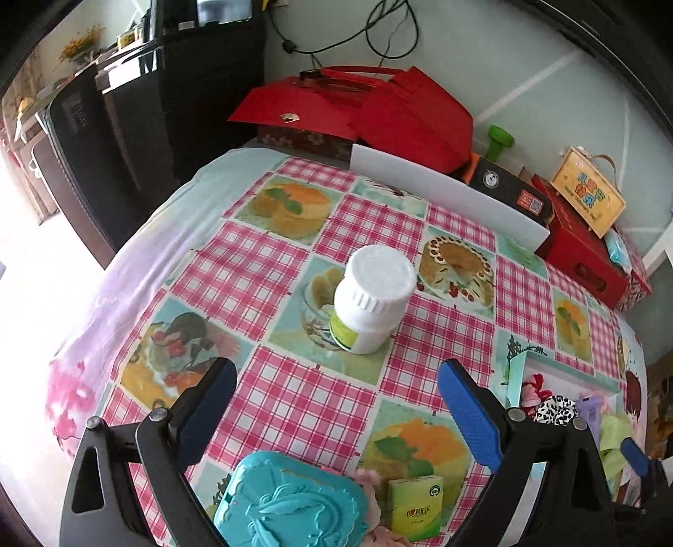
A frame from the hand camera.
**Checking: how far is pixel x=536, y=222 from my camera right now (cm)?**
around 36.3 centimeters

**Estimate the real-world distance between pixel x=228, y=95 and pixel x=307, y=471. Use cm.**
around 71.5 centimeters

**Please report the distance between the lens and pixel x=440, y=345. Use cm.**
around 26.2 centimeters

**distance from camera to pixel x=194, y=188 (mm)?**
around 349 millimeters

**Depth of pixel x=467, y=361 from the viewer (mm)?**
around 253 millimeters

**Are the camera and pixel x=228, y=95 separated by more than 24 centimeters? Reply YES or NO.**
YES

